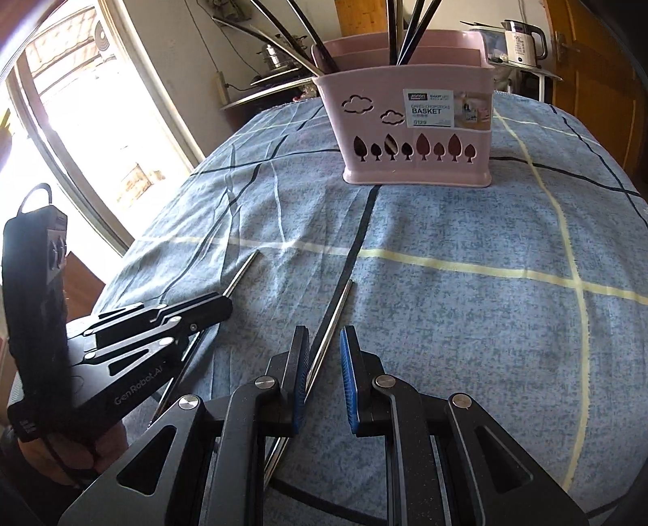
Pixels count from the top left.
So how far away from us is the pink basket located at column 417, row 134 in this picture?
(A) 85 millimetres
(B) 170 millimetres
B
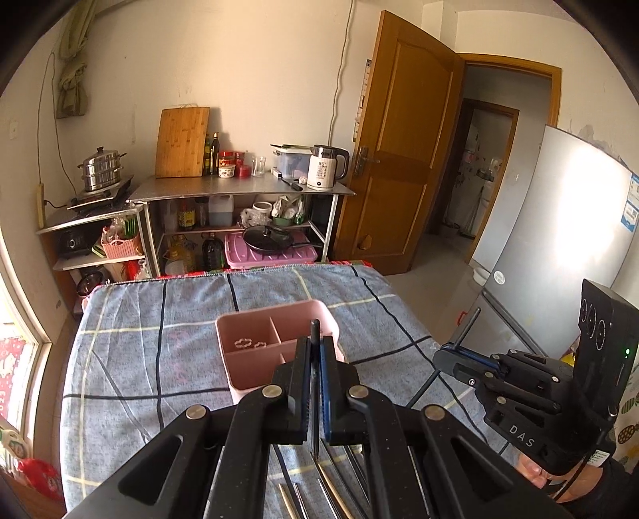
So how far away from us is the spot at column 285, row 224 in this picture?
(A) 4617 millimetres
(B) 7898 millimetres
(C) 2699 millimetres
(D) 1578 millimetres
D
